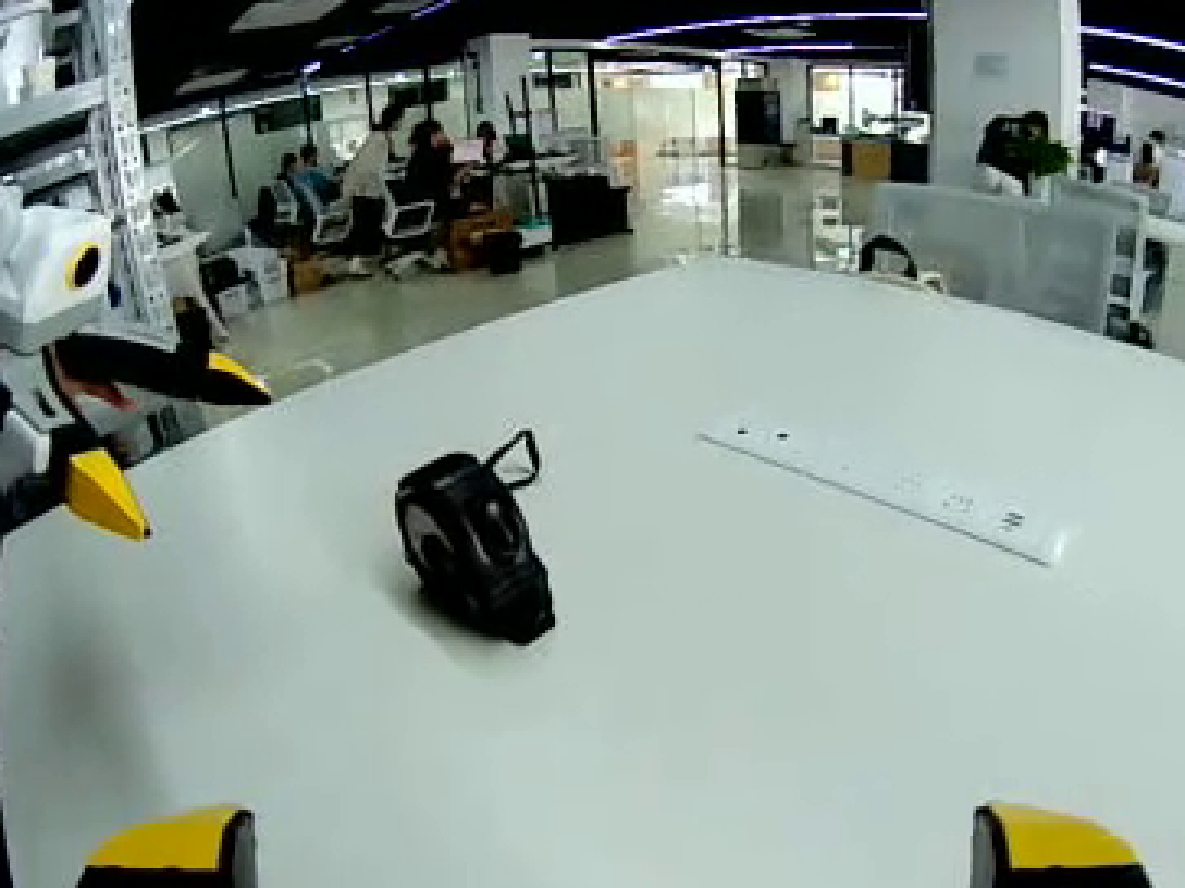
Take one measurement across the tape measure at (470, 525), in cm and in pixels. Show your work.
Actual span: about 9.6 cm
Endpoints: (462, 451), (482, 630)
Span in the image = sqrt((482 - 462)^2 + (630 - 451)^2) = 180 px
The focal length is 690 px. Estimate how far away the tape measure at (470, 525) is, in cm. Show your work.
Depth = focal length * actual span / span in the image = 690 * 9.6 / 180 = 36.8 cm
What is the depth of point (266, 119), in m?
5.020
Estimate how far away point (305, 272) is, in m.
4.545
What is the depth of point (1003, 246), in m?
0.927
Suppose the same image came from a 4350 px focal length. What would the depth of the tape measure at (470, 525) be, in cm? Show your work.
Depth = focal length * actual span / span in the image = 4350 * 9.6 / 180 = 232.0 cm
